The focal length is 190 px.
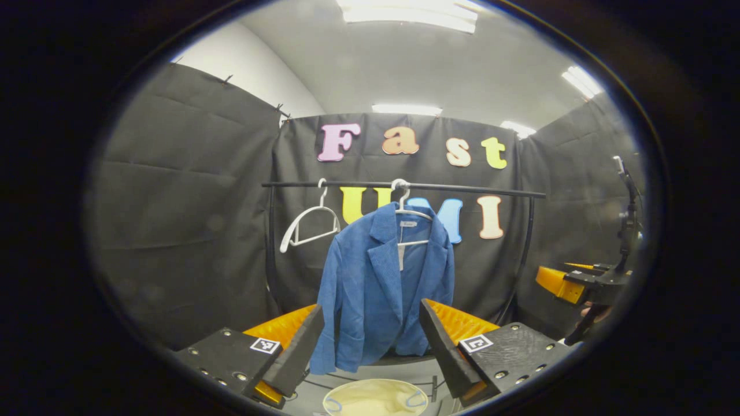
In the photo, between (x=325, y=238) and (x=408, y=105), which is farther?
(x=408, y=105)

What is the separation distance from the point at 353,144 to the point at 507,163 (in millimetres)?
1272

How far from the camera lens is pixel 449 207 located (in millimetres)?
1174

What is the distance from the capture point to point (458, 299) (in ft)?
3.285

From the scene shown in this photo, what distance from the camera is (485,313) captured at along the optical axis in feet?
3.197

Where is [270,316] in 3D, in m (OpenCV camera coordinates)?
(-0.692, 0.835, 0.957)

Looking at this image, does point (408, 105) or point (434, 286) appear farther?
point (408, 105)

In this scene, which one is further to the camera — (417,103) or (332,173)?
(417,103)

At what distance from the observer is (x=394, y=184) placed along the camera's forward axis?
20.89 inches

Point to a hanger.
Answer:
(402, 210)

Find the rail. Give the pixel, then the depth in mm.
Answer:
[439,188], 521 mm

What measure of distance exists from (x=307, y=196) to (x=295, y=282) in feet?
2.251

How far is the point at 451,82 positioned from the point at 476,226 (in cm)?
242.9

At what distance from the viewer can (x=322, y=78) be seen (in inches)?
83.42

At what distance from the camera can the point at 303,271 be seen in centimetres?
112.2

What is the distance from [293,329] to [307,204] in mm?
1160

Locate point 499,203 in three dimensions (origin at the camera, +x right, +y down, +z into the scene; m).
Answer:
(0.935, -0.067, 1.085)

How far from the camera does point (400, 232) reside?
1.818 feet

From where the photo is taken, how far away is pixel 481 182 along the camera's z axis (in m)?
1.188
